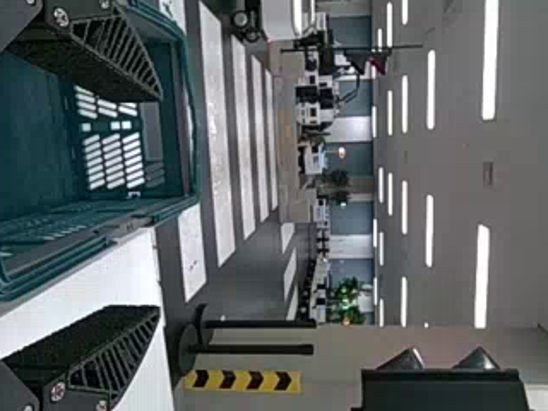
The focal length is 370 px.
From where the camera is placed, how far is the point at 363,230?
12049mm

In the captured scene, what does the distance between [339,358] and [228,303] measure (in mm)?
1333

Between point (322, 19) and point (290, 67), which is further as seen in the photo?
point (322, 19)

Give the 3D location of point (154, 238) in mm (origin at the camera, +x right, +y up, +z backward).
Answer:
(-696, -197, -2235)

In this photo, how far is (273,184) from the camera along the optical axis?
6.13m

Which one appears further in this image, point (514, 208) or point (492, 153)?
point (492, 153)

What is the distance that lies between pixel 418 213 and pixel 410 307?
2260mm

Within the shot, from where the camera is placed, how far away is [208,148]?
313.6 centimetres

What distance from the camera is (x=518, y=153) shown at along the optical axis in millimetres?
3173

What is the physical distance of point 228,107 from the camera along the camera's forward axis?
374.6 centimetres

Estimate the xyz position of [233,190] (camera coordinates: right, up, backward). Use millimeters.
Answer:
(-406, 150, -3865)

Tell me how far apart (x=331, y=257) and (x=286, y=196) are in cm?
585.7

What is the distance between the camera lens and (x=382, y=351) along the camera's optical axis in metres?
2.70

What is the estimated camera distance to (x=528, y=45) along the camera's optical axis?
2.94m

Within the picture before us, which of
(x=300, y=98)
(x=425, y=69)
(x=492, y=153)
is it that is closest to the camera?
(x=492, y=153)

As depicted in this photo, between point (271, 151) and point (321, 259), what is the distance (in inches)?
280.95

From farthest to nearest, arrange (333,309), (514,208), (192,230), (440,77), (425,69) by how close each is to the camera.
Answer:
1. (333,309)
2. (425,69)
3. (440,77)
4. (514,208)
5. (192,230)

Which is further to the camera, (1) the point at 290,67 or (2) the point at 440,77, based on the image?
(1) the point at 290,67

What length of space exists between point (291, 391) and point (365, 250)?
10.02 meters

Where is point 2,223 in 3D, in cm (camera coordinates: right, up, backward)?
(-25.5, -1.7, -36.5)

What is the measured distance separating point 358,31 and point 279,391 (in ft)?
38.12

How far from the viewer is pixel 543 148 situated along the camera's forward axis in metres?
2.77

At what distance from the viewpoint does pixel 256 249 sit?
189.65 inches
